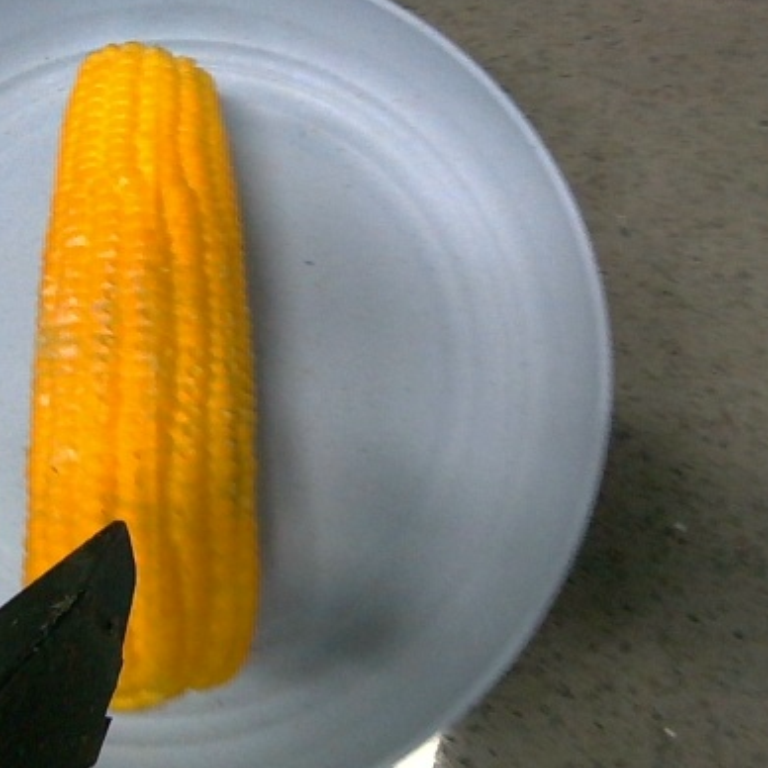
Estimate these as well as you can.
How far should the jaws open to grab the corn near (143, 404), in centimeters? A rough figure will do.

about 5 centimeters

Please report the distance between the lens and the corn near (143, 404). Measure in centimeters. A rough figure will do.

about 16 centimeters

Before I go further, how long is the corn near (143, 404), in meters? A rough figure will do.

about 0.15 meters

